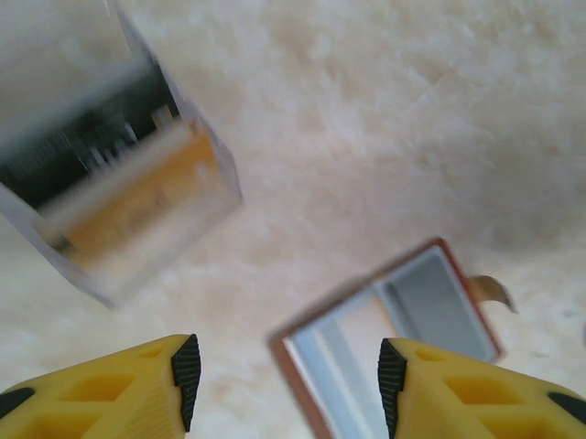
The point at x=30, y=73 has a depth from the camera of 8.7 inches.
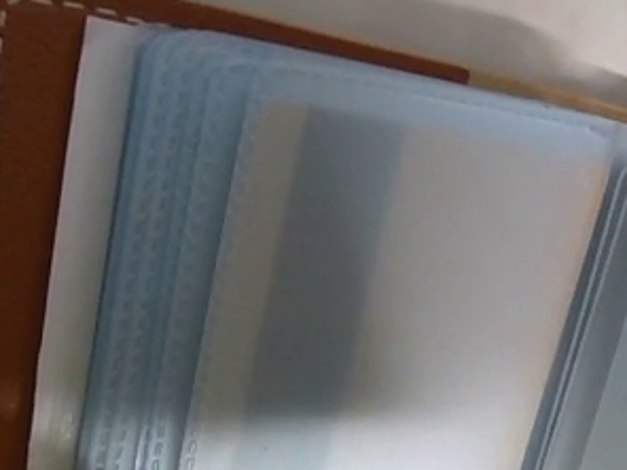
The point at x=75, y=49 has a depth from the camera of 3.2 inches.
